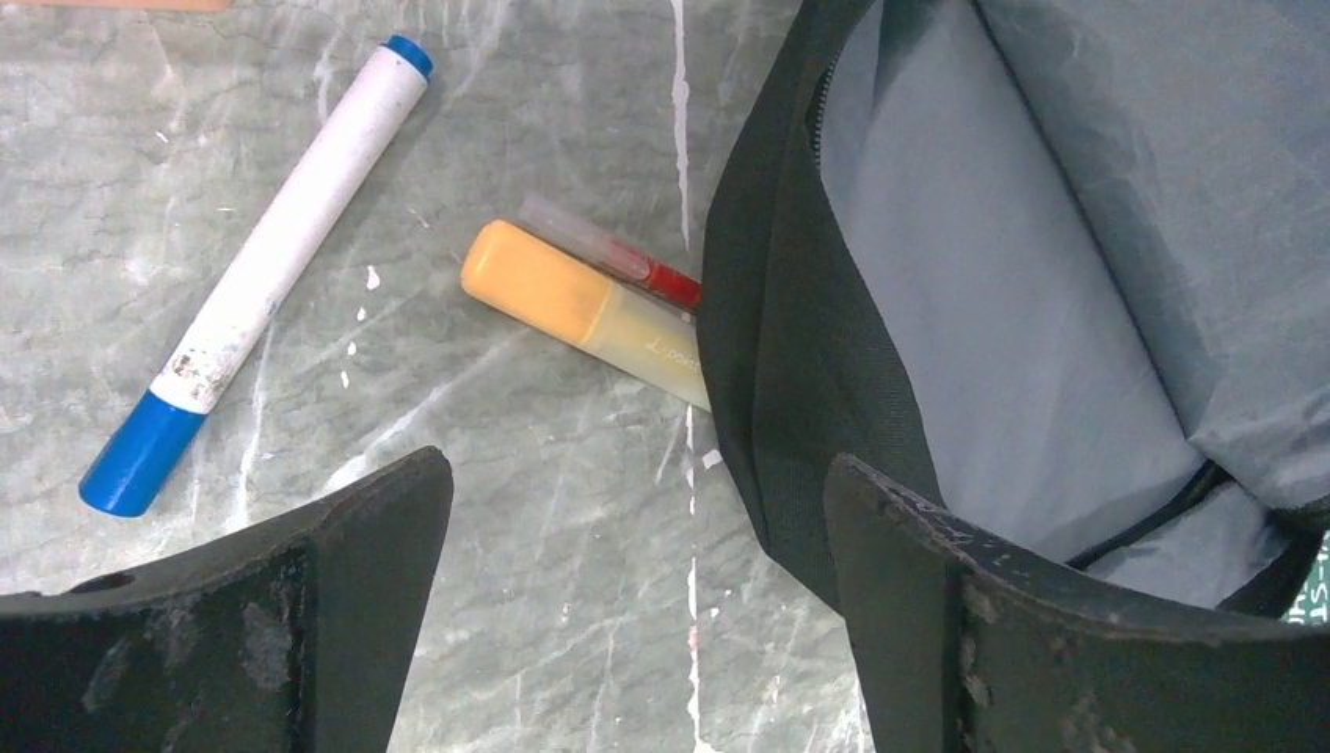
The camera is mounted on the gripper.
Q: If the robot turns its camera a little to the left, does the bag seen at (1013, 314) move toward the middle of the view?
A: no
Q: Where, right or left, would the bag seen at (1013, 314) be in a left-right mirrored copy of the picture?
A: left
